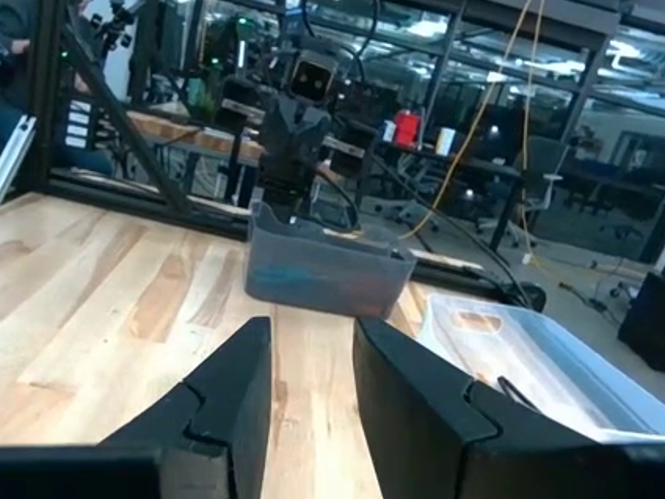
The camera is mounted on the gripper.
1. From where this photo was taken, how far away is pixel column 433, row 16? (Unit: centimeters) Leave out the unit.
378
2. From where this photo was taken, how far away is pixel column 612, row 36? (Unit: centimeters) Leave out the unit.
392
3. From where this photo was taken, how far away is pixel column 99, row 156? (Unit: centimeters) Leave out the unit.
82
4. From where this photo was taken, how far away is pixel column 507, row 116? (Unit: centimeters) Leave out the unit.
401
5. From where this photo was taken, how far away is pixel column 267, row 273? (Unit: centimeters) Leave out the unit.
56
6. From where this photo was taken, how far away is pixel column 66, row 328? (Unit: centimeters) Leave out the unit.
41
7. Estimate the distance between the camera and pixel column 527, row 217. (Unit: centimeters) Leave out the unit.
434
